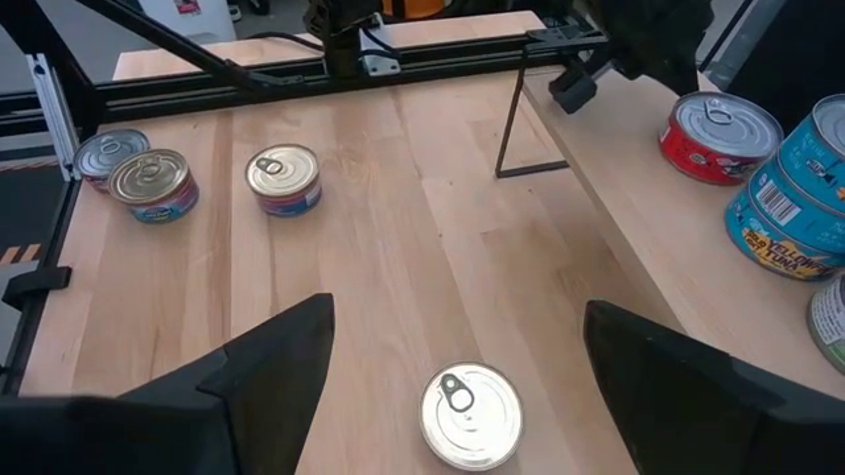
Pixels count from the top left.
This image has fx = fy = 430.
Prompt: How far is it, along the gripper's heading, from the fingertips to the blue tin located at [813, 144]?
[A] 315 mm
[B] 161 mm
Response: B

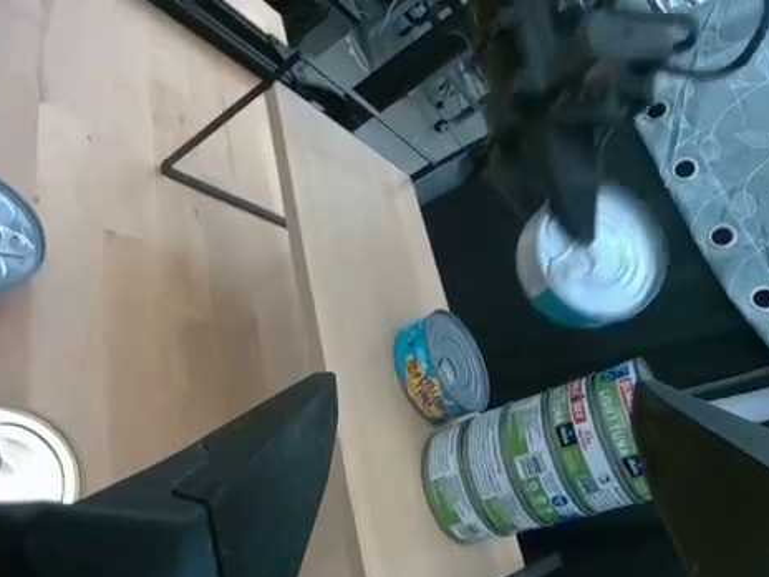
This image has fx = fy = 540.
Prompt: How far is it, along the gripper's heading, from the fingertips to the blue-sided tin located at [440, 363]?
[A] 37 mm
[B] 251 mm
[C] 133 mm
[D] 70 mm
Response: B

